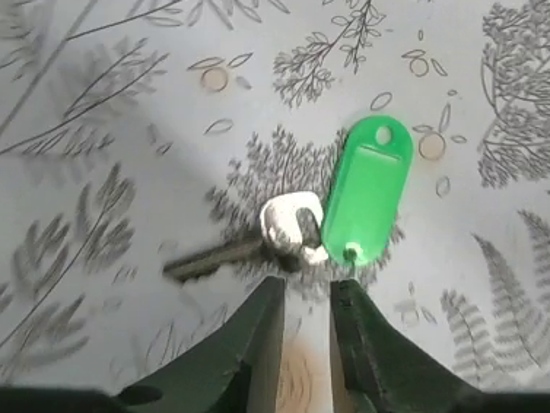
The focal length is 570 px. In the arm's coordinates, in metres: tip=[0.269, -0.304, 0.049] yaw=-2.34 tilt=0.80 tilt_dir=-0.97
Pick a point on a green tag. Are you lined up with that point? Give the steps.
Green tag: pixel (374, 165)
Where the gripper would land if it went straight down: (283, 268)
Offset right in the image ≈ 0.029 m
Offset up in the image ≈ 0.033 m
Image right, in the arm's axes = (cos(yaw), sin(yaw)) = (cos(-2.34), sin(-2.34)) = (-0.696, -0.718)
Image up, in the arm's axes = (-sin(yaw), cos(yaw)) = (0.718, -0.696)
Move = offset right × image right + offset up × image up = 0.029 × (-0.696, -0.718) + 0.033 × (0.718, -0.696) = (0.004, -0.044) m
New position = tip + move = (0.269, -0.304) + (0.004, -0.044) = (0.273, -0.348) m
Distance to move = √(0.004² + (-0.044)²) = 0.044 m
Lined up (within 0.02 m)? 0.044 ≥ 0.02, so no
